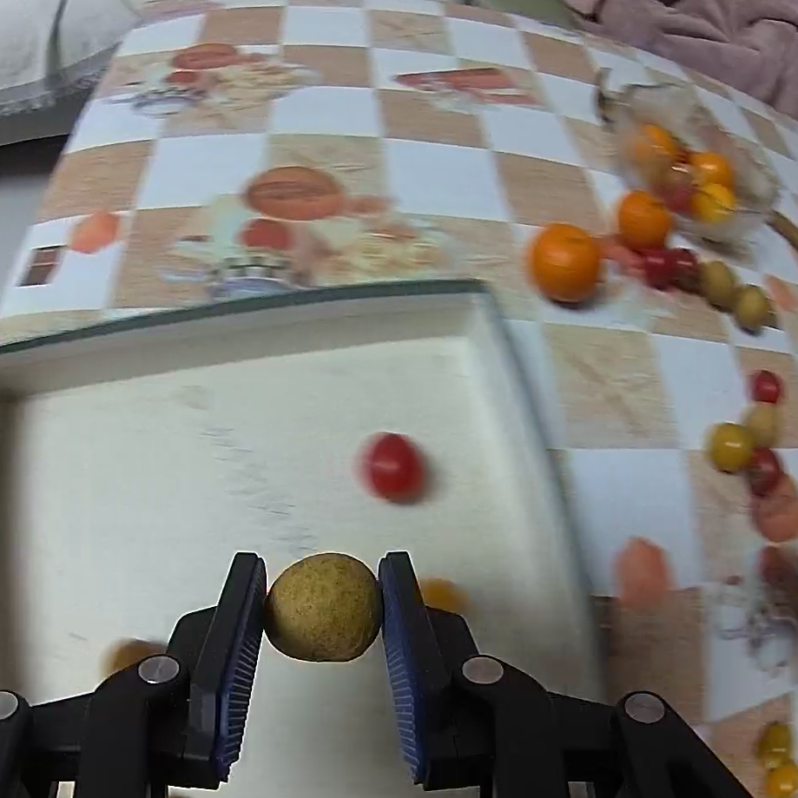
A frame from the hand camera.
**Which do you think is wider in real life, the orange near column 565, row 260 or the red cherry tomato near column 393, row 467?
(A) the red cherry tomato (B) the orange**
(B) the orange

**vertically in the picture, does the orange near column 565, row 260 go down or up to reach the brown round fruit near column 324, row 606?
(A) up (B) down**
(B) down

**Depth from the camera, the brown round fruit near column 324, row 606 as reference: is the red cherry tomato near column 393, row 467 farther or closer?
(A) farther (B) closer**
(A) farther

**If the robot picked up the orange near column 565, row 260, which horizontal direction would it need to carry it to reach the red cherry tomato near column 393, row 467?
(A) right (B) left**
(B) left

